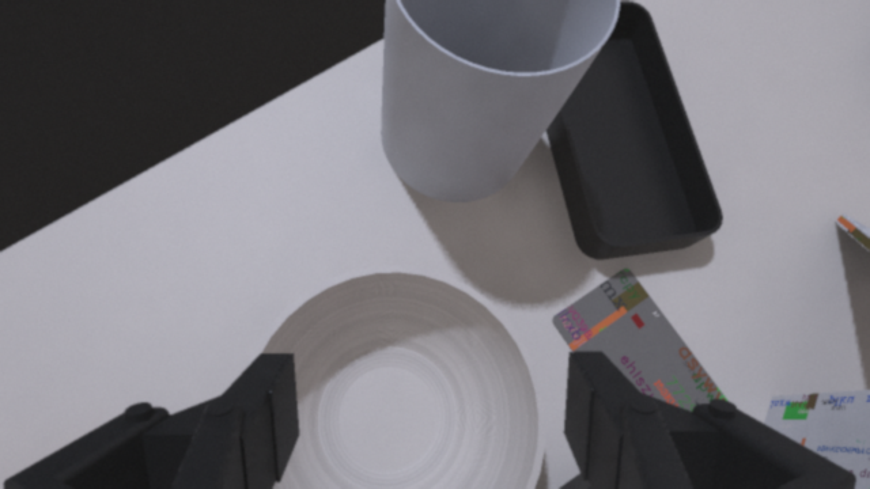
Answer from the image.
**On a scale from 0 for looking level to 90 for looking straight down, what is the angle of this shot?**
70 degrees

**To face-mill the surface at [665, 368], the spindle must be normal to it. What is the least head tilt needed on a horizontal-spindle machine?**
90 degrees

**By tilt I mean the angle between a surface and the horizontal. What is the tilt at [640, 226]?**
0 degrees

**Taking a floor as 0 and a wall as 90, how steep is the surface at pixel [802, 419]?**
90 degrees

